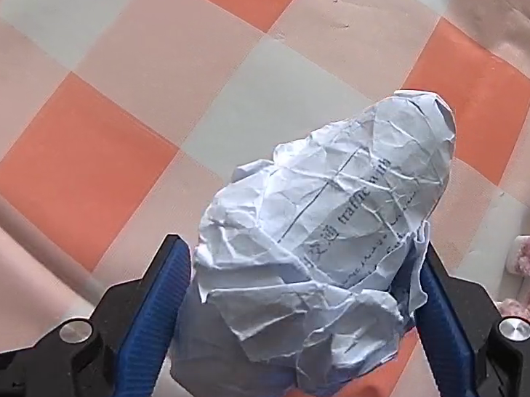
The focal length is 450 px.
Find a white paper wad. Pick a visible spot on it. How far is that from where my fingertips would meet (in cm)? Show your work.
Where the fingertips would meet: at (295, 250), depth ~ 13.1 cm
White paper wad: at (294, 296), depth ~ 8.3 cm
Forward = object depth - fingertip depth = 8.3 - 13.1 = -4.8 cm
Right of the fingertips ~ 0.0 cm
Down from the fingertips ~ -0.3 cm
Total distance = sqrt(forward**2 + right**2 + down**2) = sqrt((-4.8)**2 + 0.0**2 + (-0.3)**2) = 4.8 cm
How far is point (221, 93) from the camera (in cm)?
16.7
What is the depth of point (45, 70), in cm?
16.0
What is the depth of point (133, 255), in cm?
14.5
